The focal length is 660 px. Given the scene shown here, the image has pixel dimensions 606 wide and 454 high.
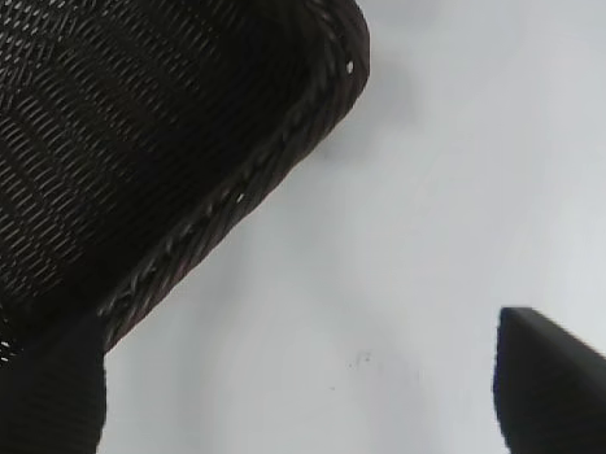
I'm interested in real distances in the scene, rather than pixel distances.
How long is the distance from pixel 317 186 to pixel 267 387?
0.105m

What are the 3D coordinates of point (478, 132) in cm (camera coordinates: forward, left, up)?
(32.3, -8.5, 4.6)

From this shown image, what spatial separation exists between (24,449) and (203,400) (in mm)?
267

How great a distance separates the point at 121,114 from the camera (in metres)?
0.356

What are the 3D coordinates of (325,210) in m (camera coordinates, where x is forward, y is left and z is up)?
(0.339, -0.011, 0.008)

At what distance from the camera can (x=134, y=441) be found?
35.9 centimetres

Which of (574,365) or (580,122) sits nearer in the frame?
(574,365)

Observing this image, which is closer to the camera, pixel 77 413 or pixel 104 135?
pixel 77 413

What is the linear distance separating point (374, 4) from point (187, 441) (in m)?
0.245

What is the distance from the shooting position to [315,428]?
1.102ft

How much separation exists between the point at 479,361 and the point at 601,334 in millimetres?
55

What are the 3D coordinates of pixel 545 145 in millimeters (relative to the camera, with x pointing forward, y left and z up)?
(317, -114, 38)

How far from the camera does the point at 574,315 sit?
0.312 meters

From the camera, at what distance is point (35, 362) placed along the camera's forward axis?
0.099 metres

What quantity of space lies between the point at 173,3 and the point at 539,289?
0.239m

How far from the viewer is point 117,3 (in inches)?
14.30

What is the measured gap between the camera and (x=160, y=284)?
272 mm

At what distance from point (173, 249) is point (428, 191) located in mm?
131

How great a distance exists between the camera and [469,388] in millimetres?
321

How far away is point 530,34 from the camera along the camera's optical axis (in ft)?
1.049

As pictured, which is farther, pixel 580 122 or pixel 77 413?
pixel 580 122
